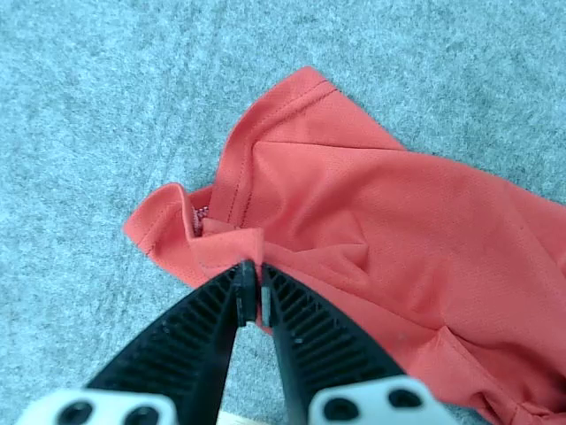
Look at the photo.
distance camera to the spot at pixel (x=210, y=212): 0.201 m
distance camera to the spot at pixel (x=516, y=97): 0.217 m
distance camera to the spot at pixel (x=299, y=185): 0.199 m
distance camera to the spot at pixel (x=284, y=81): 0.205 m
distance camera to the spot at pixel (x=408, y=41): 0.214 m
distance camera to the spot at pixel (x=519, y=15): 0.215 m
